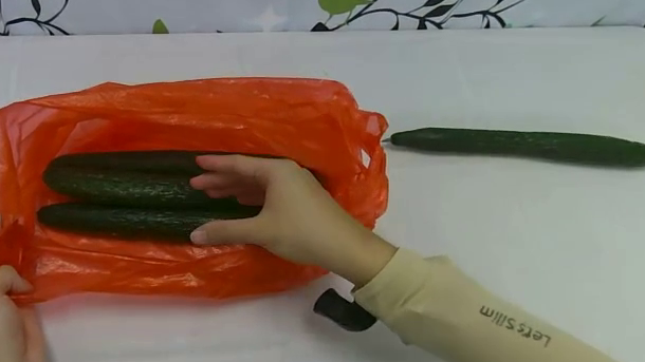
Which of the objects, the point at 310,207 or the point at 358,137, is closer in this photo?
the point at 310,207

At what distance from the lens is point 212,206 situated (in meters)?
0.473

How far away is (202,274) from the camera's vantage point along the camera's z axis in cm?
42.7

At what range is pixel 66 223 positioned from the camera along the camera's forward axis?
46.0cm

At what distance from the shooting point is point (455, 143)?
1.954ft

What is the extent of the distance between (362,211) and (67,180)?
0.276 metres

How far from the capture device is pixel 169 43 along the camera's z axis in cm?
63.2

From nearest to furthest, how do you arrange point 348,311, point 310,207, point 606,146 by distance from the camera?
point 310,207
point 348,311
point 606,146

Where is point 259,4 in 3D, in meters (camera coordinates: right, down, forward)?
(-0.074, -0.238, 0.614)

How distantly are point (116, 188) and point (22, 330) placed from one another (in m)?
0.163

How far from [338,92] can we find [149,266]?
0.928 feet

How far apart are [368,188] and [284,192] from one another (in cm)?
9.4

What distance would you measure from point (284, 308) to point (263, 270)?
0.047 meters

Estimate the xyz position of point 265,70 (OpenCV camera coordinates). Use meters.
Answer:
(-0.070, -0.154, 0.636)

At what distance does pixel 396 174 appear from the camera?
58.7cm

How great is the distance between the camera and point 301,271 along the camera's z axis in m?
0.469

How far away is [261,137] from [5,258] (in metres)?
0.244

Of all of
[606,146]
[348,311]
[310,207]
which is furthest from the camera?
[606,146]

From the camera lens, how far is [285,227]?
1.215ft

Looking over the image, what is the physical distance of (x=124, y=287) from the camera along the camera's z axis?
0.404 m

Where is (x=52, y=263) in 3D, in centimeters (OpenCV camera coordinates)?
(-24.6, 8.6, 43.1)

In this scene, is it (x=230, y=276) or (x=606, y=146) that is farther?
(x=606, y=146)
